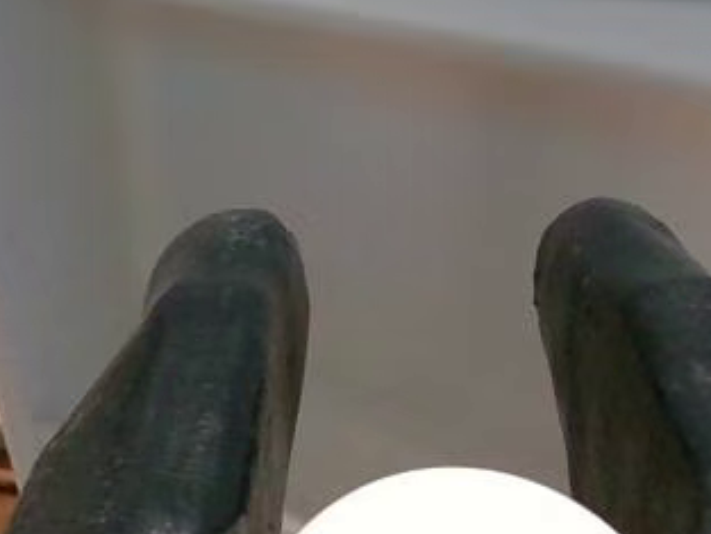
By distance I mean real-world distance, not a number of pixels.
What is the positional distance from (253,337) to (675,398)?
0.102 feet

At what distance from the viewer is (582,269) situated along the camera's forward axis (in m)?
0.09

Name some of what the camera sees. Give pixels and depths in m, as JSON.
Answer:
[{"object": "moulded shelf", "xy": [544, 39], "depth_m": 0.222}]

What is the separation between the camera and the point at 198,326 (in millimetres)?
70

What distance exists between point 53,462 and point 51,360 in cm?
34.2

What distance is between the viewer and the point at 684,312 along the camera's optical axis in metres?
0.07

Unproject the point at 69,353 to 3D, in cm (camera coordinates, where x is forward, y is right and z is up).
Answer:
(38.7, -12.0, -3.6)

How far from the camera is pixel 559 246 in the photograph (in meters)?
0.10

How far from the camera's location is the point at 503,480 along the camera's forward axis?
0.06m

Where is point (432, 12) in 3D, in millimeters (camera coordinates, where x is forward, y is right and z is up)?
(234, 20, 66)

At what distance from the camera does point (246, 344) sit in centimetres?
7.0

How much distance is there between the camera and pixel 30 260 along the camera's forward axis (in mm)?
361

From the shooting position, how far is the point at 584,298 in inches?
3.38
